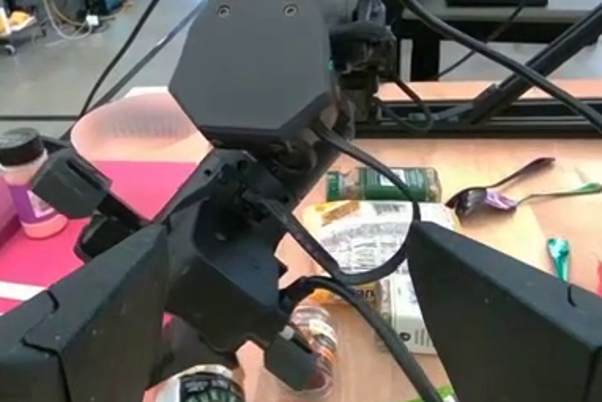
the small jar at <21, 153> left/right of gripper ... Left
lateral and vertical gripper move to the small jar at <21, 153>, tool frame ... Left: 0.223 m, down: 0.118 m
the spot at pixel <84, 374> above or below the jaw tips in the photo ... Below
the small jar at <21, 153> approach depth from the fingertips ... 0.370 m
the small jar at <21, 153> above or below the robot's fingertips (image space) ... Above
